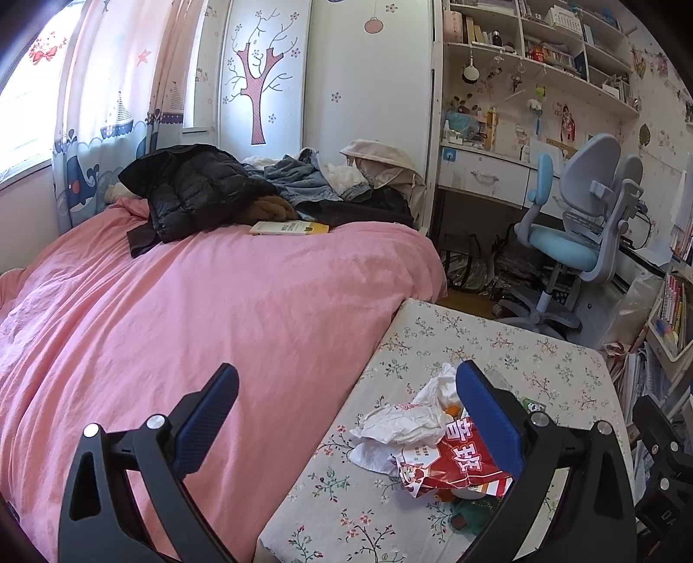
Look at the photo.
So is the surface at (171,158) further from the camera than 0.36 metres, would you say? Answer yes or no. yes
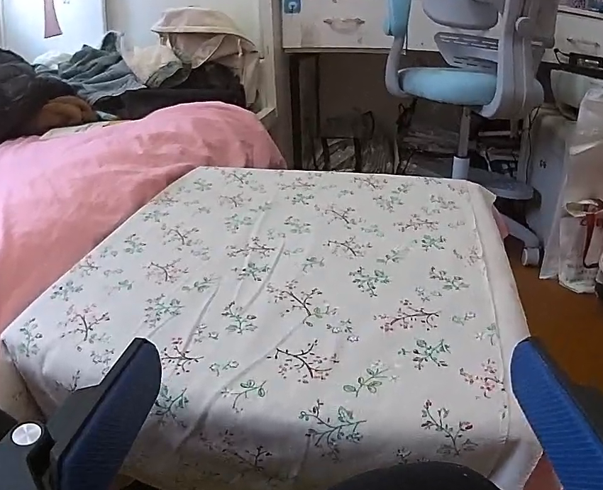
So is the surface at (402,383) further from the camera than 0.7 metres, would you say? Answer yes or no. no
